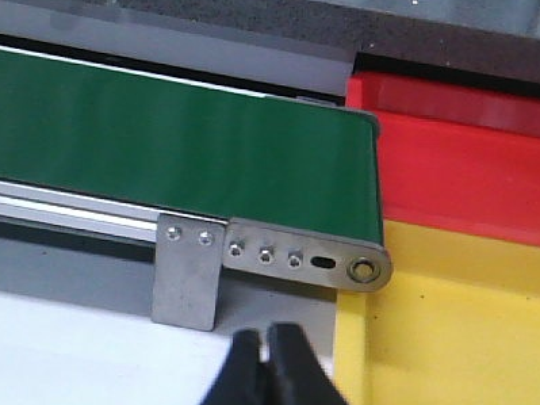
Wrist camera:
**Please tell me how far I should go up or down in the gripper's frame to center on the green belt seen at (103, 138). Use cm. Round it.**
3 centimeters down

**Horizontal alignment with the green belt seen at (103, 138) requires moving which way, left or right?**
Left

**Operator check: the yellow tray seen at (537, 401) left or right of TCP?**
Right

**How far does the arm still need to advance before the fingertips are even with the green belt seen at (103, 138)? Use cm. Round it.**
26 centimeters

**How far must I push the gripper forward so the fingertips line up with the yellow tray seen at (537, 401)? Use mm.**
184 millimeters

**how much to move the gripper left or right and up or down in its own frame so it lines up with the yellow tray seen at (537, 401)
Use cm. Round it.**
13 centimeters to the right / 14 centimeters down

